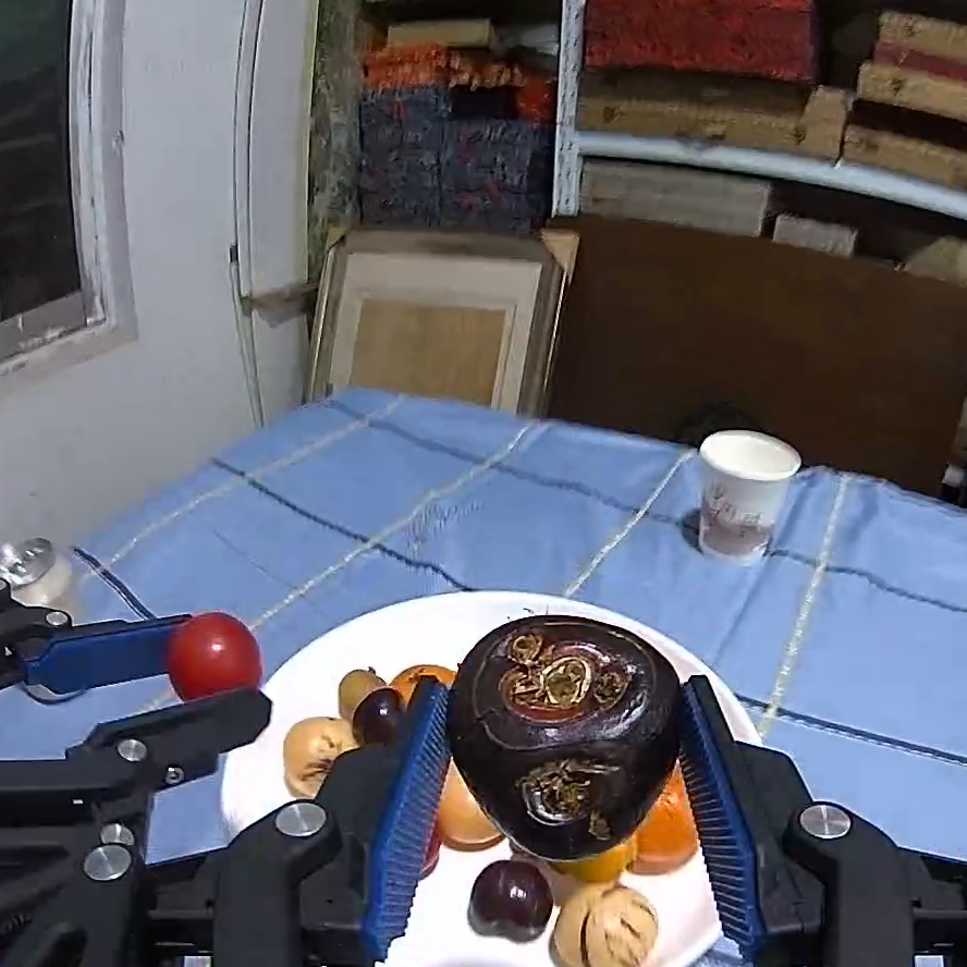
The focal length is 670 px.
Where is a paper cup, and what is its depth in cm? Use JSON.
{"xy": [753, 467], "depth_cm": 47.8}
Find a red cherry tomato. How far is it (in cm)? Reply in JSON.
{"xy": [213, 655], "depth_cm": 16.4}
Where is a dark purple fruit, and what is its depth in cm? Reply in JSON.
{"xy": [510, 895], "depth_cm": 23.9}
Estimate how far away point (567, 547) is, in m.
0.516
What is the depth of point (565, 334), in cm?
137.3
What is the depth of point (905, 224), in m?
1.103
